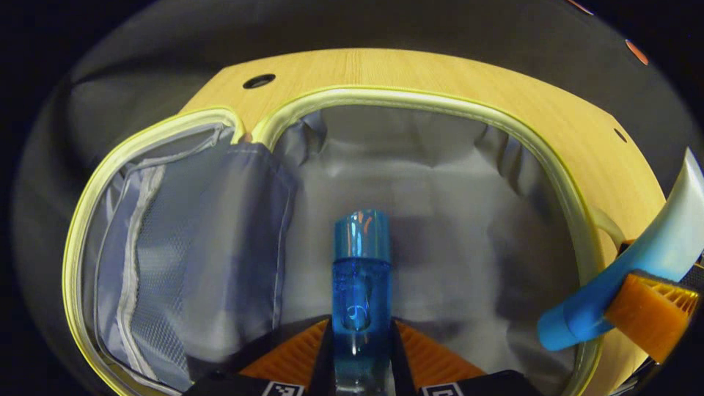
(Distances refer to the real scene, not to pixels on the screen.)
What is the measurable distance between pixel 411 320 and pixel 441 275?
0.05 m

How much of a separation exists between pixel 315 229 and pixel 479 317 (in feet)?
0.52

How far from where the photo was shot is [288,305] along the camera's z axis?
0.499 feet

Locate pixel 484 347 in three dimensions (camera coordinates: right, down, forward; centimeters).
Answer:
(10.5, 13.0, 12.7)

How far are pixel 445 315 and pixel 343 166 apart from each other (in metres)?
0.17

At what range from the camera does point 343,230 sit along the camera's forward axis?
14.1 cm

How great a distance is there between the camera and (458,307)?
0.494ft

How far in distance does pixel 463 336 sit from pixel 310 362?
0.12 metres

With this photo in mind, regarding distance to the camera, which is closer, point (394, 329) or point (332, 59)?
point (394, 329)

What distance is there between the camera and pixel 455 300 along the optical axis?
0.15 meters

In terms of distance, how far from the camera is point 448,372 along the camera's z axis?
6.6cm

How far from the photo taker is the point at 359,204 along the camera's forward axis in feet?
0.66

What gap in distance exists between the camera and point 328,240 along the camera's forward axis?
0.593 ft

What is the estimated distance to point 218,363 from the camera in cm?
7.9

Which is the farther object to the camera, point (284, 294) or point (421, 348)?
point (284, 294)

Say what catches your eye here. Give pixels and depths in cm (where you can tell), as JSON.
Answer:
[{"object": "suitcase", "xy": [558, 170]}, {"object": "blue bottle", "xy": [361, 280], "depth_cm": 12.4}]

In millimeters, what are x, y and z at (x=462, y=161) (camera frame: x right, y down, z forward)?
(109, -44, 214)
